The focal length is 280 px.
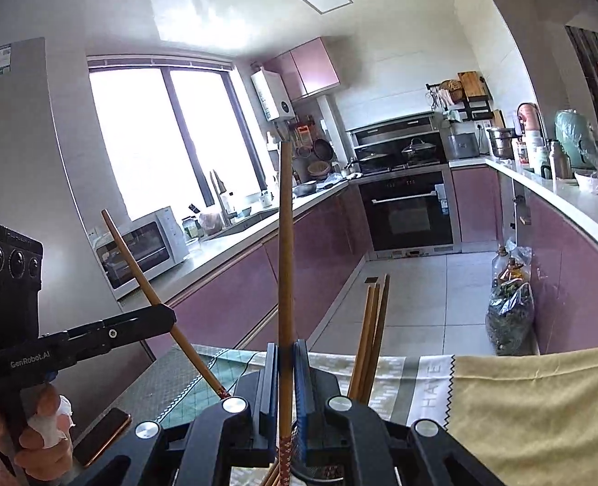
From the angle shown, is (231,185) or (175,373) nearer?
(175,373)

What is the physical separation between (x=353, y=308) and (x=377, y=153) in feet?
4.699

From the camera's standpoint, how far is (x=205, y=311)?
3.171 ft

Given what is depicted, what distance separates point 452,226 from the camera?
212.8cm

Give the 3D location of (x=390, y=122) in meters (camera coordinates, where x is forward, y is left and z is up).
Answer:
(2.442, -0.880, 1.188)

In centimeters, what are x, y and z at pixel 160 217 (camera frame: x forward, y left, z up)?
(101.9, 54.6, 11.5)

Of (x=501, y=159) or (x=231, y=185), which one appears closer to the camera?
(x=501, y=159)

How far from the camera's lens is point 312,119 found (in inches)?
111.77

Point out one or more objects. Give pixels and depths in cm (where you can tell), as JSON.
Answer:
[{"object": "dark mesh holder", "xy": [327, 483]}, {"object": "phone", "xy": [101, 437], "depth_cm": 32.3}, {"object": "counter", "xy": [587, 213]}, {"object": "patterned cloth", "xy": [523, 414]}]

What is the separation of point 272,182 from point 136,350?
2.071m

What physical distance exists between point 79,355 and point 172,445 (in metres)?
0.090

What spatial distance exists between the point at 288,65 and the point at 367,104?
88.1cm

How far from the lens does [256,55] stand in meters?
2.336

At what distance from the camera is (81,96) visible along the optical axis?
1037 mm

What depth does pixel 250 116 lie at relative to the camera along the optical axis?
2377 mm

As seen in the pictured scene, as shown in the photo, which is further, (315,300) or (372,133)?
(372,133)

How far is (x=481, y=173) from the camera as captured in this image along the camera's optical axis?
184.2 cm

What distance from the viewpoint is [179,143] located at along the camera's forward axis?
1786mm
